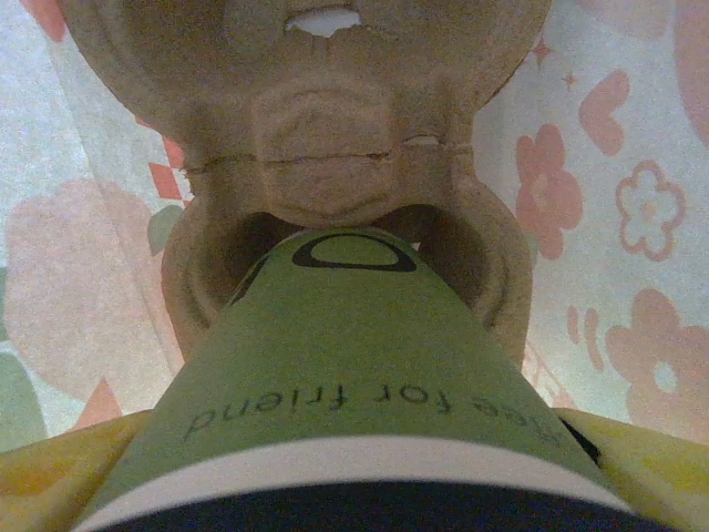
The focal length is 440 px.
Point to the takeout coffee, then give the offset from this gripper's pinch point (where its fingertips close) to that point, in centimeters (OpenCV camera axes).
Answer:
(343, 366), offset (-0.2, -2.1, -3.1)

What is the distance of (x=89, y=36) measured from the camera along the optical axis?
95 mm

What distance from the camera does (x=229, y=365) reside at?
0.220ft

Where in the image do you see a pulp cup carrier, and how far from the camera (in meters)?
(321, 122), 0.101 meters

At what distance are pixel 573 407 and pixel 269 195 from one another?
16.8 centimetres

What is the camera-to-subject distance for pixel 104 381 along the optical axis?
198 millimetres

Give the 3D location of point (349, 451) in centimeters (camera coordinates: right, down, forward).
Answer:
(0.0, 2.1, 4.9)

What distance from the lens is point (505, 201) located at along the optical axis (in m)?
0.15

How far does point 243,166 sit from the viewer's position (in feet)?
0.37

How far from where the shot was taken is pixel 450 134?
0.11 meters

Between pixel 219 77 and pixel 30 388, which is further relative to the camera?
pixel 30 388

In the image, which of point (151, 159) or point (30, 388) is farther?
point (30, 388)

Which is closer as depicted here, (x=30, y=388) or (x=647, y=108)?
(x=647, y=108)

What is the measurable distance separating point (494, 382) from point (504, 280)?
5.6 cm

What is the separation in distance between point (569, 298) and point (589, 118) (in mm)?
68

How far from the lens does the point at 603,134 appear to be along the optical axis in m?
0.14

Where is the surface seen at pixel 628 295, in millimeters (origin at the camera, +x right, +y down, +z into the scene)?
(109, 11, 168)

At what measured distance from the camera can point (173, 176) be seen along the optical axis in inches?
5.99

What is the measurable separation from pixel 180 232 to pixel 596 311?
0.16 meters
